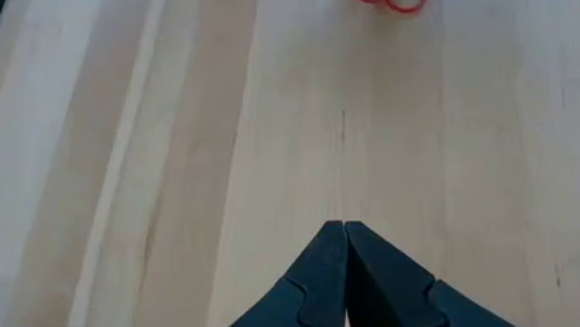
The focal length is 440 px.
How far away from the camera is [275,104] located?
1.037ft

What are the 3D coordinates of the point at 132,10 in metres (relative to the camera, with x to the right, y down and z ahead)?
(-0.133, -0.129, 0.371)

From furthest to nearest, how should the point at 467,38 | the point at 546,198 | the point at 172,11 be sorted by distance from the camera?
the point at 172,11 → the point at 467,38 → the point at 546,198

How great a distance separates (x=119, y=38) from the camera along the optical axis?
14.25 inches

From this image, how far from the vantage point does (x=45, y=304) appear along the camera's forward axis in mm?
290

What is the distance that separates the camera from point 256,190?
11.61 inches

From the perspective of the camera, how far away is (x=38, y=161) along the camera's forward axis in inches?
13.03

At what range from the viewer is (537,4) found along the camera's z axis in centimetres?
31.1

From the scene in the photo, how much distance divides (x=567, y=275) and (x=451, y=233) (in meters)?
0.065

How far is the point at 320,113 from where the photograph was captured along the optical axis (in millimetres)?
307

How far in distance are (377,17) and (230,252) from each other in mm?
201

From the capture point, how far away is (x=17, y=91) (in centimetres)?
35.9

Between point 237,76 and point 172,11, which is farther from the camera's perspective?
point 172,11

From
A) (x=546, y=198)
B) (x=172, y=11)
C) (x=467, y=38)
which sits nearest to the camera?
(x=546, y=198)

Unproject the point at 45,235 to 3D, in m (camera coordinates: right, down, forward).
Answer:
(-0.172, 0.050, 0.308)

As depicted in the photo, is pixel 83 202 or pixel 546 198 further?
pixel 83 202

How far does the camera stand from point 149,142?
0.322 metres

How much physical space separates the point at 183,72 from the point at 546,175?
10.27 inches

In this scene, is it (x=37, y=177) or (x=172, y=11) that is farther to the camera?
(x=172, y=11)

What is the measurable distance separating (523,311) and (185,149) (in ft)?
0.771

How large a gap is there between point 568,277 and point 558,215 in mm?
35

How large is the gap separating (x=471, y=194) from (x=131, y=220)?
0.734 ft

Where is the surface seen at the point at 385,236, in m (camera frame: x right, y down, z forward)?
(0.059, 0.045, 0.271)
